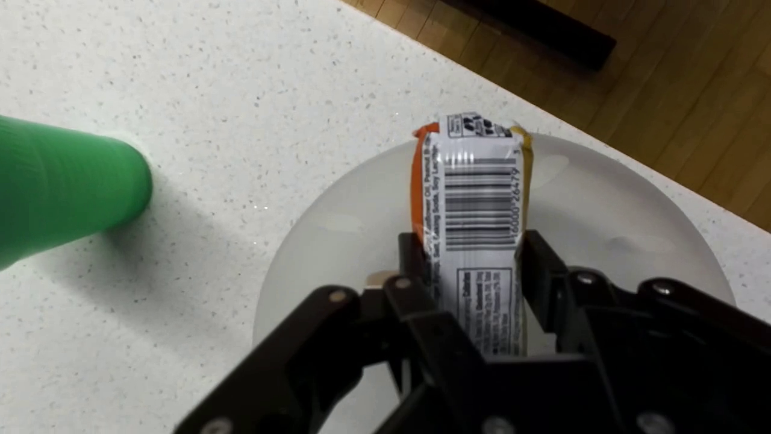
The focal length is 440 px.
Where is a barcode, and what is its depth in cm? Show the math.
Position in the image: (480, 181)
Opposite edges: (481, 158), (483, 249)
Span in pixels = √((483 − 481)² + (249 − 158)²) = 91 px
Real span ≈ 3.3 cm
Depth = focal length × real span / span in pixels = 440 × 3.3 / 91 = 16.0 cm
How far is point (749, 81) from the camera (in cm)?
99.0
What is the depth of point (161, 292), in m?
0.298
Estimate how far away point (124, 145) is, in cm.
28.0
